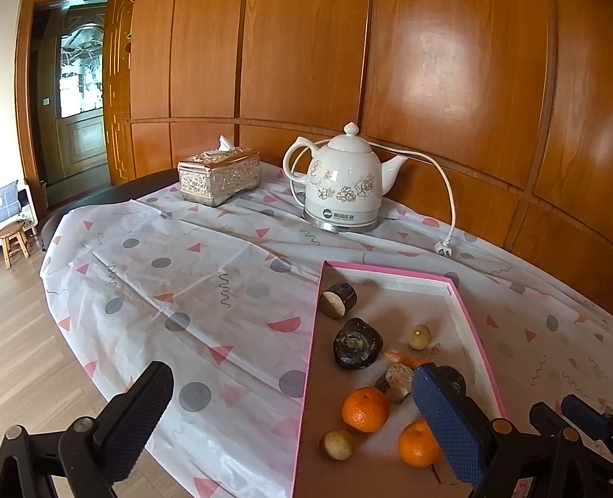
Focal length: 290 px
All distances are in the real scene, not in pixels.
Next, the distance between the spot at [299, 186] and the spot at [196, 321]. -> Estimated: 42cm.
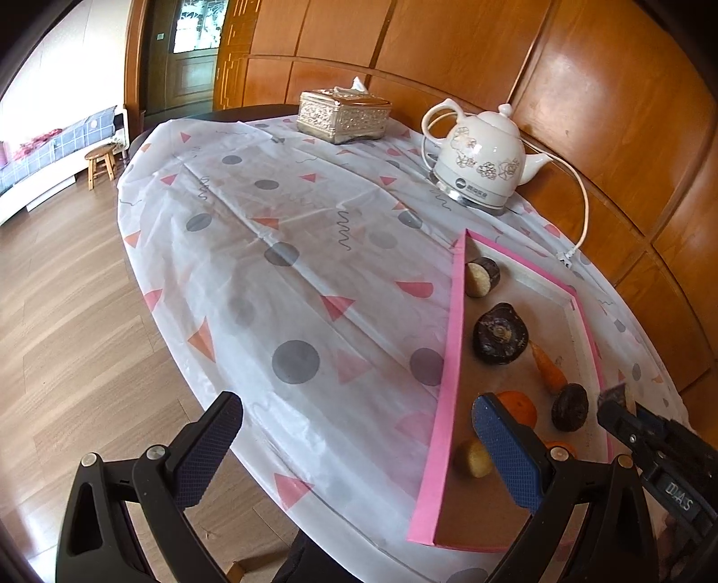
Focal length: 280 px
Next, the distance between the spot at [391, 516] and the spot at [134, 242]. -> Estimated: 34cm.
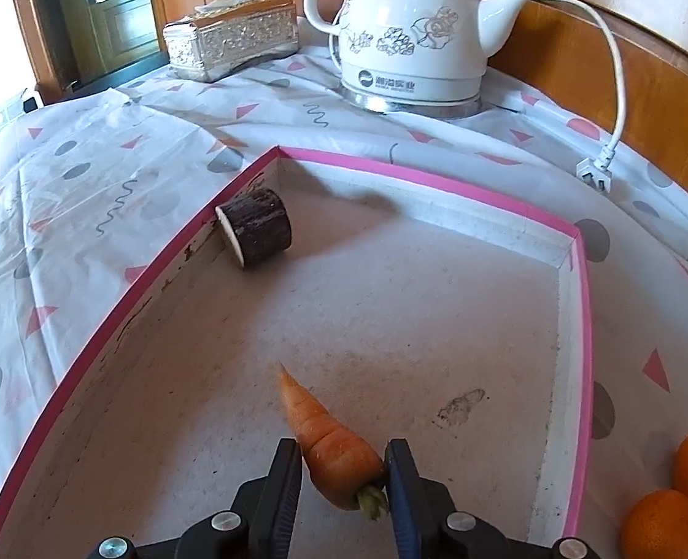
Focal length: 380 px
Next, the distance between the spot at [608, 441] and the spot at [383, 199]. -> Estimated: 18cm.
